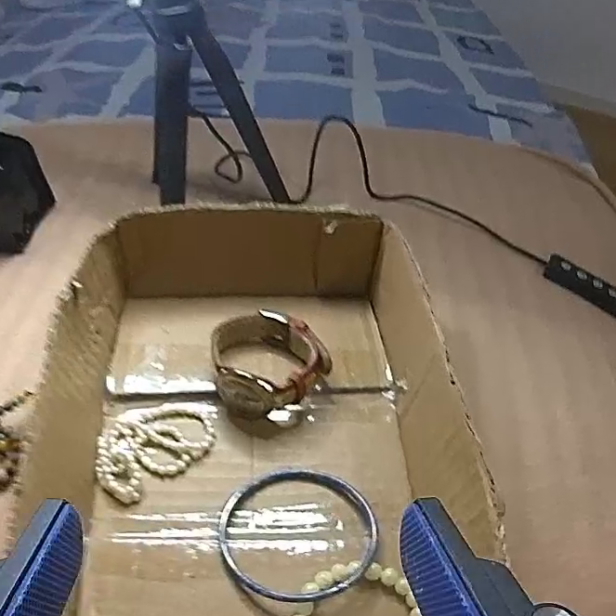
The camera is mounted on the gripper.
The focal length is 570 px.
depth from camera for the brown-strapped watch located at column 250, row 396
Its depth is about 28.4 centimetres.
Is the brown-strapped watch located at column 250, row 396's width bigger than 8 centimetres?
no
